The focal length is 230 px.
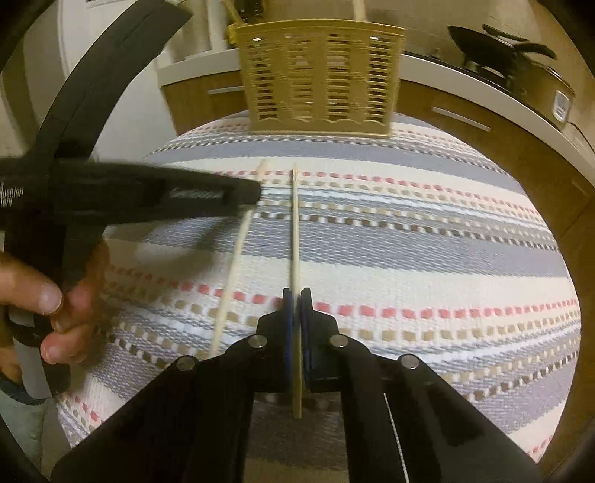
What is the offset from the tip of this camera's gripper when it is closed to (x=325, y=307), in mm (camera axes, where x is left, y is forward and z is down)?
(-16, 1, 2)

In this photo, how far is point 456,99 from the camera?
29.6 cm

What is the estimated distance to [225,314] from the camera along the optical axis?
130mm

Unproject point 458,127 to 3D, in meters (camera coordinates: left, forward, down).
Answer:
(-0.337, 0.343, -0.237)

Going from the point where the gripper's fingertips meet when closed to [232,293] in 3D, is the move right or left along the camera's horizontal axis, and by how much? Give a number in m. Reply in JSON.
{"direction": "left", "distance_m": 0.041}

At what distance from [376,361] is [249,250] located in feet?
0.379

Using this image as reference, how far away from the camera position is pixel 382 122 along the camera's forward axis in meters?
0.238

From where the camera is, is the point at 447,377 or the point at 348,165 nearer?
the point at 447,377

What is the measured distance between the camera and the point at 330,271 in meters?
0.145

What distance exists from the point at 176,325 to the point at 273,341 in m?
0.082

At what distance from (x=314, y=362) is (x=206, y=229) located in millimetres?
139

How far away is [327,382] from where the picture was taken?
66 millimetres

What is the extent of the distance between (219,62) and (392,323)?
1.742ft

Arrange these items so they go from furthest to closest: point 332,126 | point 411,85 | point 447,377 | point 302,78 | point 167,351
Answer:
point 411,85 → point 332,126 → point 302,78 → point 167,351 → point 447,377

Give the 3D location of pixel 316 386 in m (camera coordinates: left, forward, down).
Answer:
(-0.007, 0.066, 0.049)

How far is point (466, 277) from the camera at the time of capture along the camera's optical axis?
0.131 meters

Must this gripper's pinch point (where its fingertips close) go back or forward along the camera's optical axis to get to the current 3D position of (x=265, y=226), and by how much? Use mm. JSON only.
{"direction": "forward", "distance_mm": 43}

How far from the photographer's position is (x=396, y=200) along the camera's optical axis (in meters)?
0.182

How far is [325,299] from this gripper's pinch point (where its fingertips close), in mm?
17

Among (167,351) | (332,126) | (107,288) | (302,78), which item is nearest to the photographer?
(167,351)

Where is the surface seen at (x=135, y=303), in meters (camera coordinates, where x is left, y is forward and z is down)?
(0.119, 0.135, 0.046)

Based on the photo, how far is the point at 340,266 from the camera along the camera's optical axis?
147mm

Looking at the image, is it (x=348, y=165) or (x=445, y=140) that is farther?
(x=445, y=140)

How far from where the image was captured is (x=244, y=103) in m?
0.434

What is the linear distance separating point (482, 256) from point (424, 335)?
0.092 m

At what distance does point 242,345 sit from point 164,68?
0.621 metres

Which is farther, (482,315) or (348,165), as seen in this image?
(348,165)
